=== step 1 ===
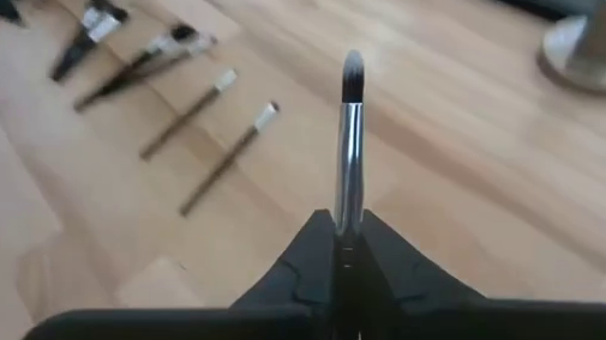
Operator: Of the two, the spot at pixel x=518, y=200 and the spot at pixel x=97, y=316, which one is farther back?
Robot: The spot at pixel x=518, y=200
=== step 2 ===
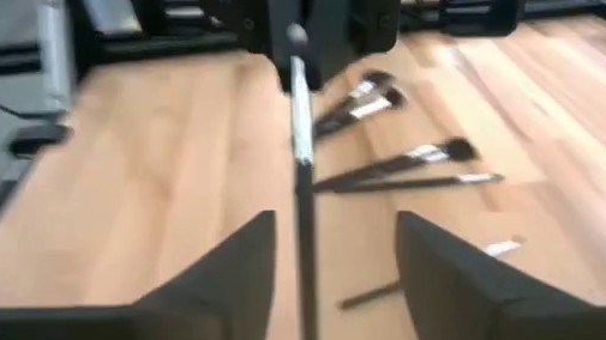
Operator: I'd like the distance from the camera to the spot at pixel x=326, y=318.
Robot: 0.248 m
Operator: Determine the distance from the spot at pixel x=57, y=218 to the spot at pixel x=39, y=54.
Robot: 0.329 m
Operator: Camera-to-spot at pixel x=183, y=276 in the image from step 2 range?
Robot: 0.067 m
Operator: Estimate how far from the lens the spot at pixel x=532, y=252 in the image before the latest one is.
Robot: 0.285 m
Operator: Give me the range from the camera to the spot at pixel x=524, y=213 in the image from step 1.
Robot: 0.303 m
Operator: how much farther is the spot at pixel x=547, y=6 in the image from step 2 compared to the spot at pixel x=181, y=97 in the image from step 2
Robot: 0.094 m
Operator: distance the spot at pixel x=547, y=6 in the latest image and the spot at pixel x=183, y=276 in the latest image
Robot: 0.662 m
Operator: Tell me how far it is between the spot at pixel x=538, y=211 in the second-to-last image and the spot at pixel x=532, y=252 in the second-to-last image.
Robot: 0.037 m
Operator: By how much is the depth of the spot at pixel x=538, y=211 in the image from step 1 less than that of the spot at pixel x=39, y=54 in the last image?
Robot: 0.228 m
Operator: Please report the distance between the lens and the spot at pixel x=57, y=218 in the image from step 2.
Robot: 0.326 m
